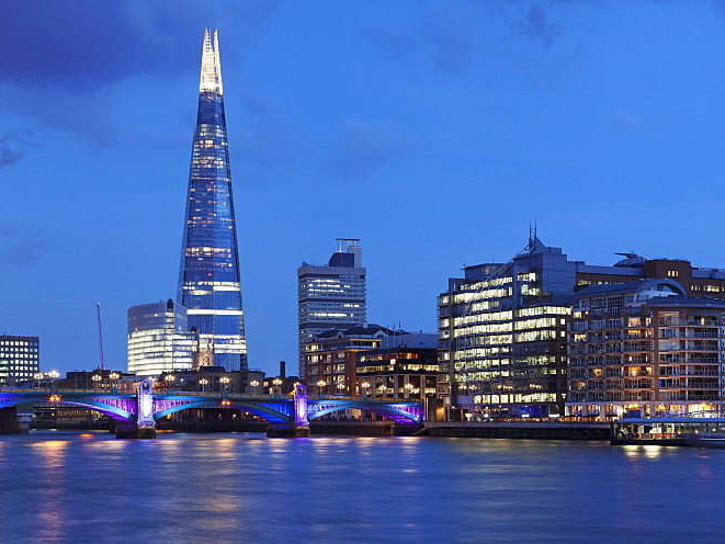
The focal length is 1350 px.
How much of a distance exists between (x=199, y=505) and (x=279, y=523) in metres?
11.0

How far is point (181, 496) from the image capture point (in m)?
79.0

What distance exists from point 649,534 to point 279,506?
2238cm

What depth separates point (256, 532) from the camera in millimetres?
59625

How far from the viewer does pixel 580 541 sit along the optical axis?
5556cm

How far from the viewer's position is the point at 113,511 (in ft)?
228

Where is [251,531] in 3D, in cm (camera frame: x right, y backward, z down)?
(-492, -6010, 1153)

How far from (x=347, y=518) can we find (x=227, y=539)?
31.4 feet

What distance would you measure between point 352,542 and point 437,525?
7.43 m

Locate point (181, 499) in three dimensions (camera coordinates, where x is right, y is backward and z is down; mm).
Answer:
(-10245, -76633, 12888)

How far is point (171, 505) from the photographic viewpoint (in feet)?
239

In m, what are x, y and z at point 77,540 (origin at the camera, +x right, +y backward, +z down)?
(-11.95, -56.82, 11.24)

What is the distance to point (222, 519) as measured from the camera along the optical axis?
6524 centimetres

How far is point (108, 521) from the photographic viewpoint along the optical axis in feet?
211

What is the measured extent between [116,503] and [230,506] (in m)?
6.57

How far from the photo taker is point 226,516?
2635 inches

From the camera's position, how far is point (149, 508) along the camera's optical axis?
7122cm
